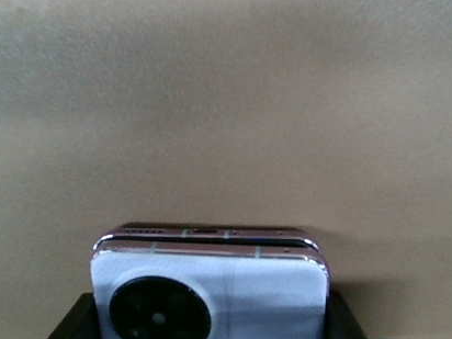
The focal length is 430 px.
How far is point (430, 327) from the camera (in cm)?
14.3
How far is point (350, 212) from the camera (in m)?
0.131
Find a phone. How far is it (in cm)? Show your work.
Pixel: (212, 317)
Endpoints: (99, 317), (324, 317)
Apparent span = 324 - 99 = 225 px
True span ≈ 7.1 cm
Distance from the camera = focal length · true span / apparent span = 430 · 7.1 / 225 = 13.6 cm
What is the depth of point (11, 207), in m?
0.143
